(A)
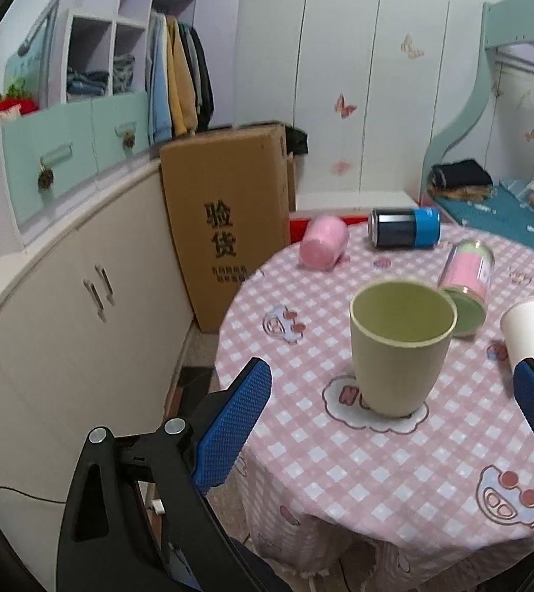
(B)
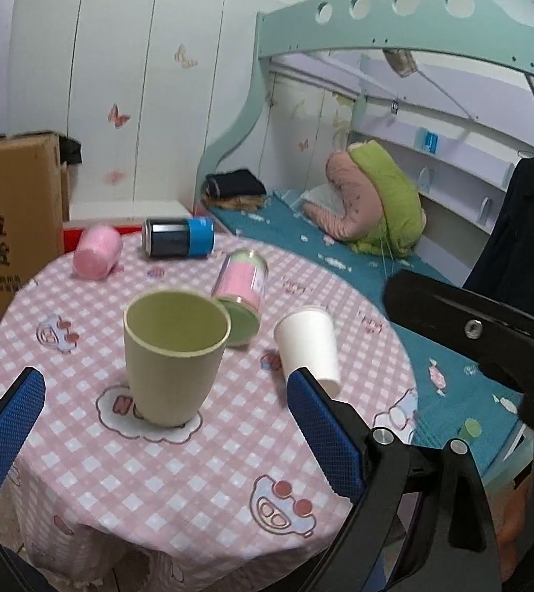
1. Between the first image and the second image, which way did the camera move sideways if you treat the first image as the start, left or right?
right
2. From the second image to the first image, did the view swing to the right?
no
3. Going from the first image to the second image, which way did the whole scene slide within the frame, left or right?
left
